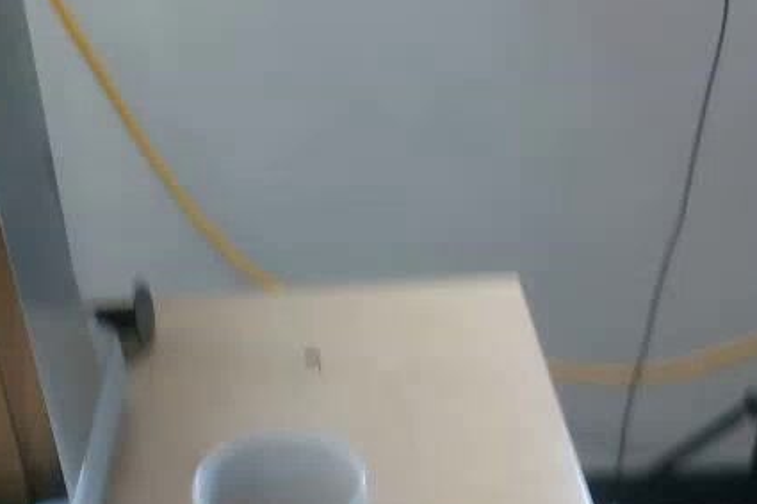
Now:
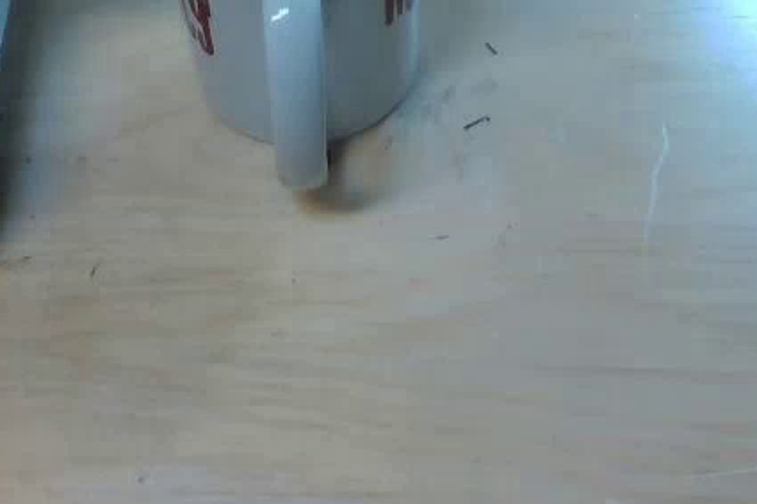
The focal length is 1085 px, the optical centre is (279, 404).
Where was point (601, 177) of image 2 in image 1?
out of view
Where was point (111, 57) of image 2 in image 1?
out of view
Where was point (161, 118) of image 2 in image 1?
out of view
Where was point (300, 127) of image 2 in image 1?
out of view
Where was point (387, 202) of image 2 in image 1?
out of view
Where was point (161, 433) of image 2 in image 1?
out of view
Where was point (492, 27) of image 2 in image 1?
out of view
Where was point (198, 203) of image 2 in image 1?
out of view
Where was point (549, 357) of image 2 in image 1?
out of view
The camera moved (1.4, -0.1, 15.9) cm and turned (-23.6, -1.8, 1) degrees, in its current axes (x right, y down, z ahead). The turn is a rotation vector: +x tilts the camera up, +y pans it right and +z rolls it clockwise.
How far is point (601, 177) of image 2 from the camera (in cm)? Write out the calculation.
Match in image 1: out of view, so can't triangulate
Estimated depth ≈ 36.3 cm
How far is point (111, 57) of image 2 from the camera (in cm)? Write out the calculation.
Match in image 1: out of view, so can't triangulate
Estimated depth ≈ 41.7 cm
